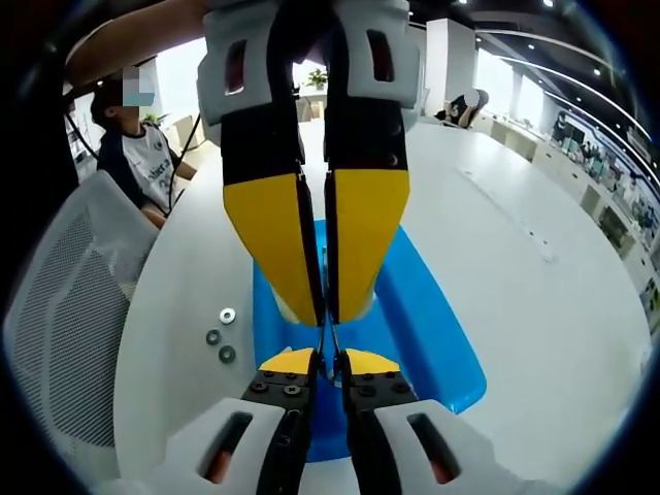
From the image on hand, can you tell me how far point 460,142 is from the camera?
0.569m

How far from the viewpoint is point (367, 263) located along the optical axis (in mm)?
61

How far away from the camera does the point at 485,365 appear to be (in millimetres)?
134

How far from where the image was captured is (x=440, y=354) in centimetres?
12.5

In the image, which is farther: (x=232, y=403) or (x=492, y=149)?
(x=492, y=149)

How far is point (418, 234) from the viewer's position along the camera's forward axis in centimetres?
25.0

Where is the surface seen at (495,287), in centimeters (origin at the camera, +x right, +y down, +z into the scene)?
(18.0, 3.9, 19.0)

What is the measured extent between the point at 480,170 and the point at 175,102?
4710mm

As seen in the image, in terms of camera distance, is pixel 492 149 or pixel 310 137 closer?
pixel 310 137

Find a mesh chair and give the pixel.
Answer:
[72,310]

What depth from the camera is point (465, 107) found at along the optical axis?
145.3 cm

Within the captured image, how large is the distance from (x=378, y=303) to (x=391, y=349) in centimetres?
4.3

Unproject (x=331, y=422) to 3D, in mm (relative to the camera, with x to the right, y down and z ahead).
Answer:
(0, 114, 114)

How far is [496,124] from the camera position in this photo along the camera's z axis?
185.3cm

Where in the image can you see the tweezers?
[335,345]

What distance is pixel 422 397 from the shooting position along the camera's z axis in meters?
0.123

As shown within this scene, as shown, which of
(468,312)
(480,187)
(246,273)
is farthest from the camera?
(480,187)

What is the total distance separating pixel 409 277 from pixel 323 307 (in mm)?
115

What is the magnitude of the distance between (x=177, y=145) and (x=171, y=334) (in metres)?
4.041
